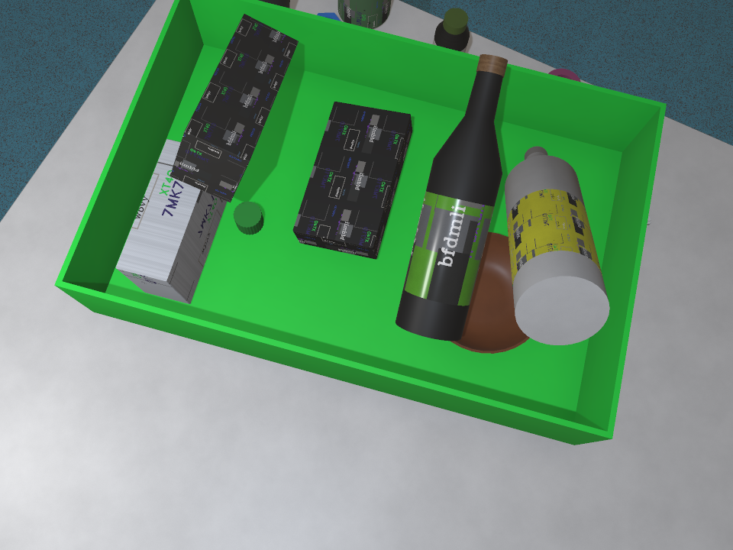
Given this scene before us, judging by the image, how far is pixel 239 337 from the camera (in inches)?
28.64

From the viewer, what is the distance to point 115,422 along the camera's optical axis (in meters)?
0.81

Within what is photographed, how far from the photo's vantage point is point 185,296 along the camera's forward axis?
0.82 meters

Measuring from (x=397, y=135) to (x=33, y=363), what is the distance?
518 mm

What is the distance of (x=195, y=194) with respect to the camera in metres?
0.78

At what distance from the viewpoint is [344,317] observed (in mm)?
851

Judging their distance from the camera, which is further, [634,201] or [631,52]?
[631,52]

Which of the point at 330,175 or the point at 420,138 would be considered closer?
the point at 330,175

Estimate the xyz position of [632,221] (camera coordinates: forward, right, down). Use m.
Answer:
(0.806, 0.310, -0.062)

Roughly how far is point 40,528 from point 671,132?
92.9 centimetres

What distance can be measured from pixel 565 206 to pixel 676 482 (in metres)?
0.36

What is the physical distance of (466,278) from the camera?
738 mm

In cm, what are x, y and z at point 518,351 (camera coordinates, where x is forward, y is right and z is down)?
(84.6, 18.6, 9.3)

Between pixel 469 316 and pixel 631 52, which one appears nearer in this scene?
pixel 469 316

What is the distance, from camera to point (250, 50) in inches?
31.33

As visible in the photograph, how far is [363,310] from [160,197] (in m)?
0.27

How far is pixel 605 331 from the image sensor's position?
79.7 cm
